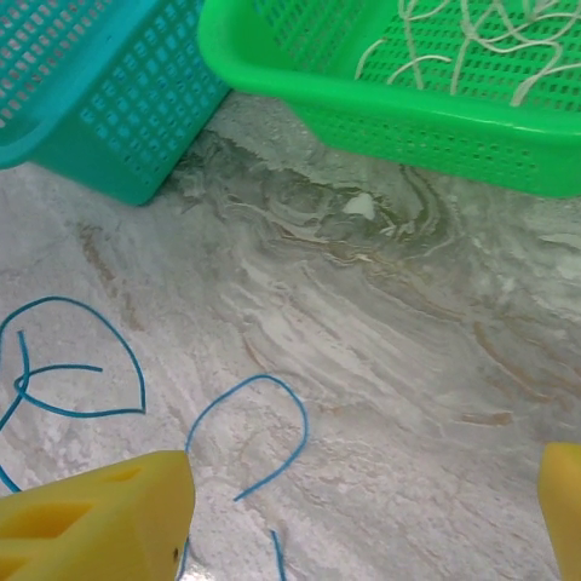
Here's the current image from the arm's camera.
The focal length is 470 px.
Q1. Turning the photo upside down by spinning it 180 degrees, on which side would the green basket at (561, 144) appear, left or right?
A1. Left

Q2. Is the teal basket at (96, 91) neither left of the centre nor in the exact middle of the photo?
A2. No

